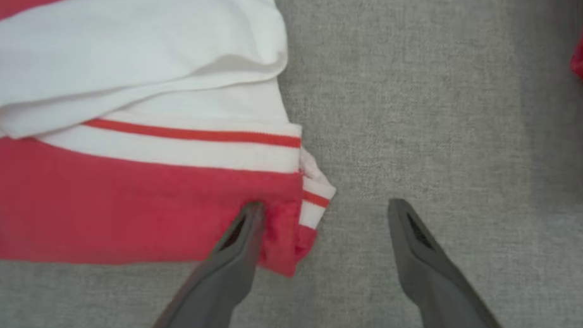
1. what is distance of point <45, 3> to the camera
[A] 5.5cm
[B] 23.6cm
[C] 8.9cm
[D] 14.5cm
[D] 14.5cm
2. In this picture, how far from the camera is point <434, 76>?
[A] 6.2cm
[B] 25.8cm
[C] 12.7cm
[C] 12.7cm
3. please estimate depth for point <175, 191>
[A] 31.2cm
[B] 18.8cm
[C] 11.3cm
[C] 11.3cm
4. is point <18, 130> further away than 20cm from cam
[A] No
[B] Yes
[A] No
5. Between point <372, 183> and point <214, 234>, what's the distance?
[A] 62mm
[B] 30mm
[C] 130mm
[A] 62mm
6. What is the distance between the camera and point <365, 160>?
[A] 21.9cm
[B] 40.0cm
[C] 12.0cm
[C] 12.0cm
